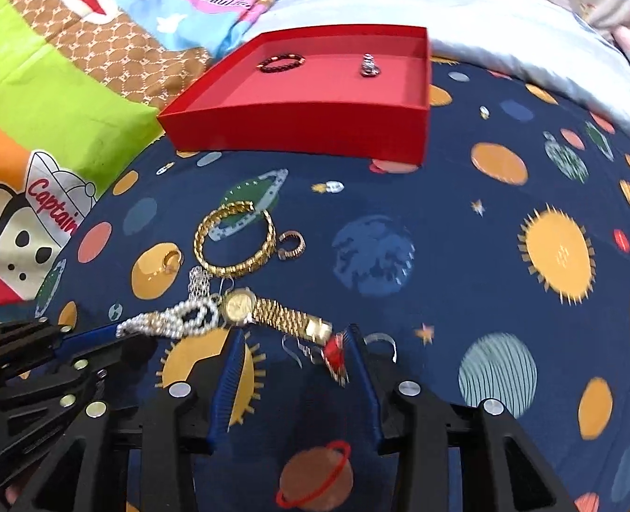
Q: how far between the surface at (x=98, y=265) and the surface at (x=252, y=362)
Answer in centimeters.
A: about 18.0 centimetres
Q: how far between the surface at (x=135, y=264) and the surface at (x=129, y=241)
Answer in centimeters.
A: about 3.2 centimetres
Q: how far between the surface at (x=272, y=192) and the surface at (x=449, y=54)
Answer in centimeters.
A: about 31.6 centimetres
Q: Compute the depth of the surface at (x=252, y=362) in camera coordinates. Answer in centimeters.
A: about 14.8 centimetres
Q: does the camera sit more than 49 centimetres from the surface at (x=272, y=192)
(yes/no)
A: no
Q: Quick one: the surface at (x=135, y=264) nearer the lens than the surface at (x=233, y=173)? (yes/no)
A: yes
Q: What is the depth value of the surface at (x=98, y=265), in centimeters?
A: about 21.0 centimetres
